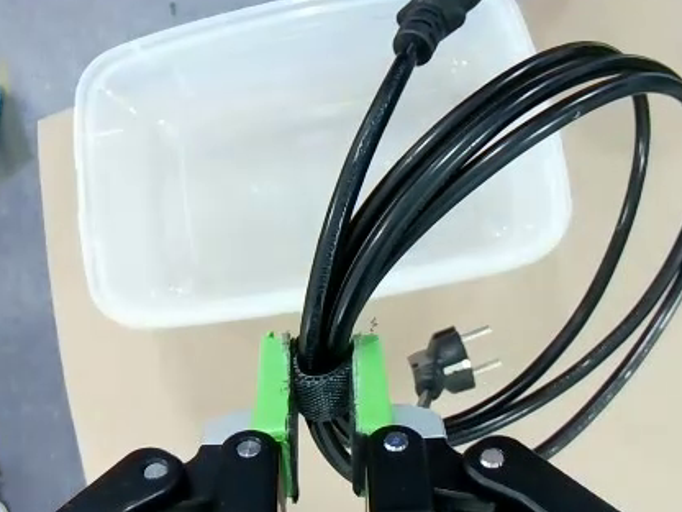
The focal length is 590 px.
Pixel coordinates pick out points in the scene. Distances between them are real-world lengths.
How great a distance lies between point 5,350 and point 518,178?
151.7 centimetres

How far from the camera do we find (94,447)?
49.6cm

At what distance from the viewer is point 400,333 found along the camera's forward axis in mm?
480

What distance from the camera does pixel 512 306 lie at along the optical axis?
0.47 metres

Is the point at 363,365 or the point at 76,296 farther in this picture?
the point at 76,296

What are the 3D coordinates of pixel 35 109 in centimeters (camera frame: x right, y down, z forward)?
(-89.0, -41.9, 153.5)

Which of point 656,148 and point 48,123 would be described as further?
point 48,123

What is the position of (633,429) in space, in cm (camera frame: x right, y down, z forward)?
(24.9, 15.0, 45.1)

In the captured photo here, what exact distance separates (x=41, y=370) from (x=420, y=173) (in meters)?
1.57

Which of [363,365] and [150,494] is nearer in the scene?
[150,494]

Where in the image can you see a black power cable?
[351,237]

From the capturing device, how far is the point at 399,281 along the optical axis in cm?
37.7

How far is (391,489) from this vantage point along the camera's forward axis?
0.10m

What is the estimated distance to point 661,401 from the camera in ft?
1.48

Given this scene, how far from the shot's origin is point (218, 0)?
150.8 centimetres

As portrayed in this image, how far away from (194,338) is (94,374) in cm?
10.5

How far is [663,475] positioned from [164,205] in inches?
19.48

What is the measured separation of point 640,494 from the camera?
0.45 m
